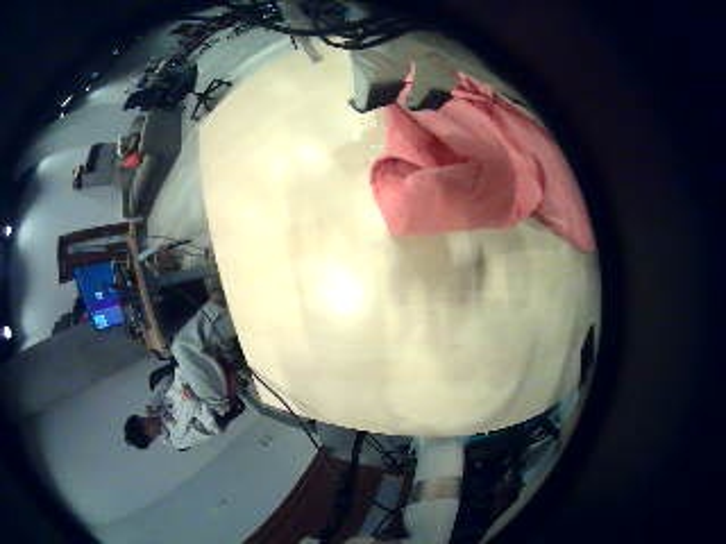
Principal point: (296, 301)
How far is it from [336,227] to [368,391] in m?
0.243

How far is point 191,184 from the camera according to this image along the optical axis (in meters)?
1.543

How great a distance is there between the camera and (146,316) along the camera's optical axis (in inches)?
30.47

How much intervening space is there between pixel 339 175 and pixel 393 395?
313mm

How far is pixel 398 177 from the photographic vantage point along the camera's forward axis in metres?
0.116

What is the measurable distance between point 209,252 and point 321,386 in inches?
69.30

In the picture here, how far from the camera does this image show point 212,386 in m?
0.903

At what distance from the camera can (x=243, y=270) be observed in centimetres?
30.5

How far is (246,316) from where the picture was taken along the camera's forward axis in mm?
337

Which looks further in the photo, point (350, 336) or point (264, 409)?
point (264, 409)

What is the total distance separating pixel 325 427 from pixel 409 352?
1.749 ft

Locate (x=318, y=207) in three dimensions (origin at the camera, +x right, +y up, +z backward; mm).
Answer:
(28, 121, -200)

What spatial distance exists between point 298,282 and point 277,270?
0.040 meters

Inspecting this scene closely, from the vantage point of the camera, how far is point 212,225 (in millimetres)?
323

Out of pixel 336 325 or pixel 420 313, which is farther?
pixel 336 325

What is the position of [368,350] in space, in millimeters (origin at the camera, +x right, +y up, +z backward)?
(98, -67, -218)

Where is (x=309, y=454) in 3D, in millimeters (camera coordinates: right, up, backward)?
(110, -1343, -1159)

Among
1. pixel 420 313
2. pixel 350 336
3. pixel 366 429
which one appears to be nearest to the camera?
pixel 420 313

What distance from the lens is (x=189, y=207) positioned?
5.431 feet

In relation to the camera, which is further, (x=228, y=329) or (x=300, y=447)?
(x=300, y=447)

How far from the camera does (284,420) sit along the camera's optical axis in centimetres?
162.2

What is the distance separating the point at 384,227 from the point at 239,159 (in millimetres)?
277

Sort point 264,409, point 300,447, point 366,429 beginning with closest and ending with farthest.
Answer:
1. point 366,429
2. point 300,447
3. point 264,409
